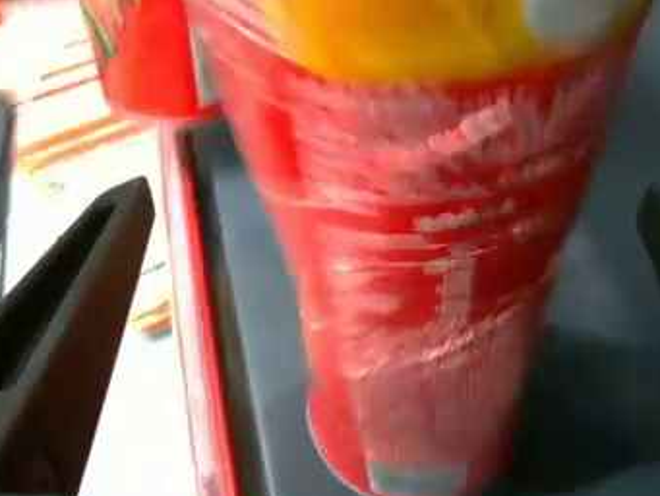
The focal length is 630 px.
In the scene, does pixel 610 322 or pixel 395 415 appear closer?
pixel 395 415

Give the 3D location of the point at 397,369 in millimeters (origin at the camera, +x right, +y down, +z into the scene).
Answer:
(15, 26, 135)

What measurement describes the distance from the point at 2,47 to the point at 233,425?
0.561 metres

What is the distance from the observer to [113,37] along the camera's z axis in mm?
236

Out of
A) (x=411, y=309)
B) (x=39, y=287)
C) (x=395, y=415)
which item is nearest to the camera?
(x=39, y=287)

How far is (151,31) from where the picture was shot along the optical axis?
22.9 cm

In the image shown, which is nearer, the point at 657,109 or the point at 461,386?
the point at 461,386

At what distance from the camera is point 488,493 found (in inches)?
8.17

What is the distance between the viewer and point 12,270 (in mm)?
453

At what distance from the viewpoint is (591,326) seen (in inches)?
9.55

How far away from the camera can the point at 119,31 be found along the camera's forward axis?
0.233 meters

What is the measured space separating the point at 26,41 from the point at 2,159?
193 millimetres

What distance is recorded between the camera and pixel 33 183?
1.659 feet

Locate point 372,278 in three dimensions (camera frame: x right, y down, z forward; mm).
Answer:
(8, 5, 115)

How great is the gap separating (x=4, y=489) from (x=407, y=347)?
0.078m

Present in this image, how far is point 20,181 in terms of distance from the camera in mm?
508

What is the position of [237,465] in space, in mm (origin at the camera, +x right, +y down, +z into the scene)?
(-31, 73, 217)

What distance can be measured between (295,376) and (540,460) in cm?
8.9

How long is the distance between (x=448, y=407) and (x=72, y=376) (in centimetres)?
8.7

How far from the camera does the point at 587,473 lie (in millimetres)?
209

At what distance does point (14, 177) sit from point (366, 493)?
0.426 metres

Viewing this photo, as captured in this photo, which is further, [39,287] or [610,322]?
[610,322]

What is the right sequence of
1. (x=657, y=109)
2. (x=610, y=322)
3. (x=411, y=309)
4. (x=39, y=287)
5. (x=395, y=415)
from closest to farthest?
(x=39, y=287), (x=411, y=309), (x=395, y=415), (x=610, y=322), (x=657, y=109)
